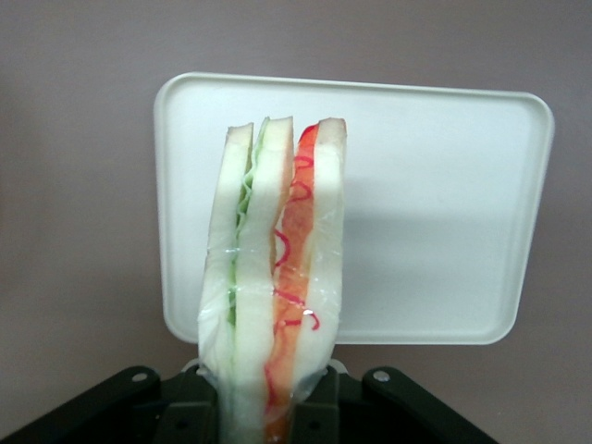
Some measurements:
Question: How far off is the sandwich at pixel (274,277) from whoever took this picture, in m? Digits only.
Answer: 0.127

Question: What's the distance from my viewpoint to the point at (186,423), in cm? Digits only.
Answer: 8.6

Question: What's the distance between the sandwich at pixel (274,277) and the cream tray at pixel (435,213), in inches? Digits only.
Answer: 11.3

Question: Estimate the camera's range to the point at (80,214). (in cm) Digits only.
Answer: 35.0

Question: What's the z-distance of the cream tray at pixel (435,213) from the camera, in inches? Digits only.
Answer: 14.6

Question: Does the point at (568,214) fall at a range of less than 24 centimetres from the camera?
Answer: no

